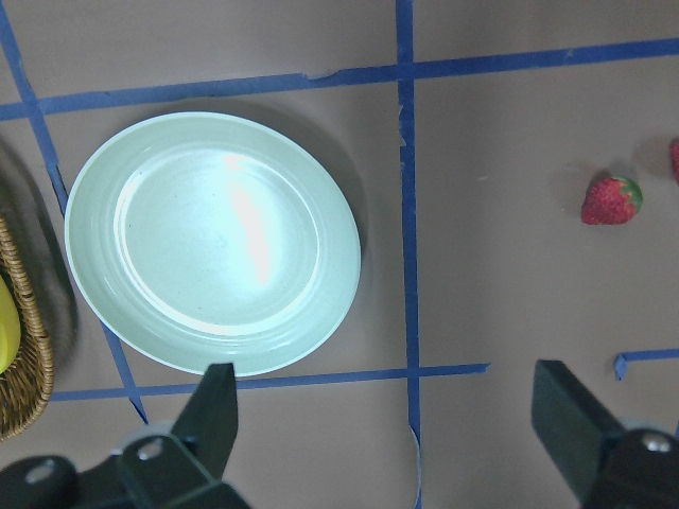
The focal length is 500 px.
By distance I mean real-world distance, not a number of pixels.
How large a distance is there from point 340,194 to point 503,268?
13.9 cm

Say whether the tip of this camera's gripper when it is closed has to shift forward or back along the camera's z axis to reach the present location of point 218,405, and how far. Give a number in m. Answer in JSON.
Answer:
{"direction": "back", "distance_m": 0.035}

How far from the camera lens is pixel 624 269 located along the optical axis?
1.205 ft

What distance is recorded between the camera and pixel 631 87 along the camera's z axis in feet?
1.014

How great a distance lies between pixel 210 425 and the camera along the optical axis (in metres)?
0.118

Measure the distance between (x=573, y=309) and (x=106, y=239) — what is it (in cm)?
34.6

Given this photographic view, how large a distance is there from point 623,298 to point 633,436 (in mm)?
313

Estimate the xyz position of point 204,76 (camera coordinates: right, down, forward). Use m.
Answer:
(-0.088, -0.109, 0.305)

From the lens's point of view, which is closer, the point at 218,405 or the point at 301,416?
the point at 218,405

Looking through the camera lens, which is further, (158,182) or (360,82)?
(158,182)

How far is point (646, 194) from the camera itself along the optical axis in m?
0.341

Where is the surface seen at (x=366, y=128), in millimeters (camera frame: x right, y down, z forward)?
(12, -80, 320)

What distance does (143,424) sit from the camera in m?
0.436

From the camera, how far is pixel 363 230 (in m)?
0.352

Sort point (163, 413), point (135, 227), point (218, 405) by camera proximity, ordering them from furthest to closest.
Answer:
1. point (163, 413)
2. point (135, 227)
3. point (218, 405)

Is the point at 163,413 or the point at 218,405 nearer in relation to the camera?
the point at 218,405

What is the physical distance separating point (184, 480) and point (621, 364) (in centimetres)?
40.7

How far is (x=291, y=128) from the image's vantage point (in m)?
0.320

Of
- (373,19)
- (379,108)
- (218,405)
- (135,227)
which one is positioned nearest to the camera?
(218,405)

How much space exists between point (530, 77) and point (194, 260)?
255mm

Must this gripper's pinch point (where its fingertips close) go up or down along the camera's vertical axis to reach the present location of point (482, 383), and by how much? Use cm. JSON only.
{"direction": "down", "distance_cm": 7.0}

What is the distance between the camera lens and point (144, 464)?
93 millimetres

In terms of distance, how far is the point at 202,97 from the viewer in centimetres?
31.1

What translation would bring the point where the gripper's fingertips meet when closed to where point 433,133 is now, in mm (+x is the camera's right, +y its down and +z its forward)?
(44, -116, 162)

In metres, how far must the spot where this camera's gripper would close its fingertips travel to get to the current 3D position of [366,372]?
0.257

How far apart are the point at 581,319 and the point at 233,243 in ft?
0.891

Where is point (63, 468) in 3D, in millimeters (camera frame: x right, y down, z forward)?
(-54, 41, 93)
